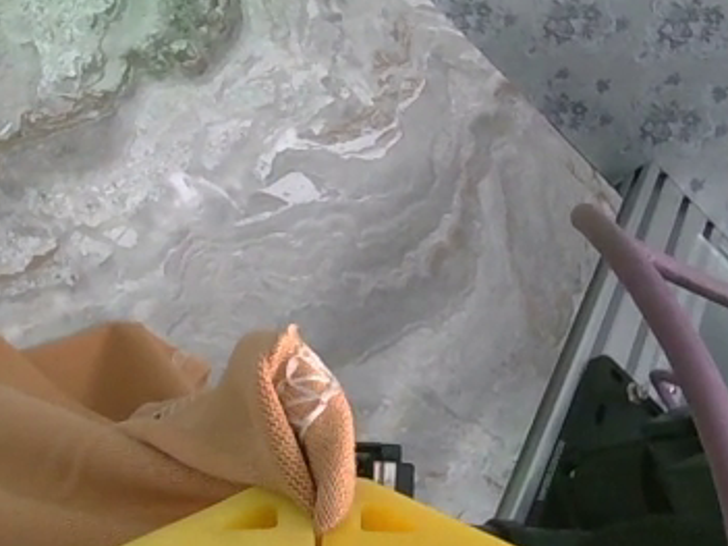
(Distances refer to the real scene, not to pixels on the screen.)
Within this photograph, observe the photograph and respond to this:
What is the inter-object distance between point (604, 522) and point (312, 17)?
13.70 inches

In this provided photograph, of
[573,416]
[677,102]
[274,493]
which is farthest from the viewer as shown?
[677,102]

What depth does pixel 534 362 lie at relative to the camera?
524mm

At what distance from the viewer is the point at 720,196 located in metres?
0.685

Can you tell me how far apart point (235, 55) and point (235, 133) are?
0.056 m

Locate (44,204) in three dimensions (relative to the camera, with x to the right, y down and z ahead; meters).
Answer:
(-0.152, -0.032, 0.375)

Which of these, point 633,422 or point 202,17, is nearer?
point 202,17

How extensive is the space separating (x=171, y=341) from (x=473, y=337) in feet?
0.640

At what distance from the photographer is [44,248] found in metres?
0.368

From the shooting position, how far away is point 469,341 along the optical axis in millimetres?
499

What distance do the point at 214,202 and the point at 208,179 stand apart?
0.045 ft

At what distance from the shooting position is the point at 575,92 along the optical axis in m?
0.679

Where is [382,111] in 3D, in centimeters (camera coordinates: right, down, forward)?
(1.2, -10.6, 52.9)

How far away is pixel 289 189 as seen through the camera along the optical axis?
0.462 metres

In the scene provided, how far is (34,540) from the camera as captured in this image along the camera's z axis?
0.747 ft

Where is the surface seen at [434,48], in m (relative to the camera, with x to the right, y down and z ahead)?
(0.050, -0.162, 0.583)

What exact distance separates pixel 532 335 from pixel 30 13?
1.161 ft

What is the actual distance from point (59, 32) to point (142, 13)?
5.4 centimetres

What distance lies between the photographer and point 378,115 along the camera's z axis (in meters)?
0.526

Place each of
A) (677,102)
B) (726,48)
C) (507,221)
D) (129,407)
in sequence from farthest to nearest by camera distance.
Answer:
(677,102) > (726,48) > (507,221) > (129,407)

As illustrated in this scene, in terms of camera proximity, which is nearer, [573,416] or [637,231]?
[573,416]

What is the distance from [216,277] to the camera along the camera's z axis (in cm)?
41.5

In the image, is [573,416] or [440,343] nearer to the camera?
[440,343]
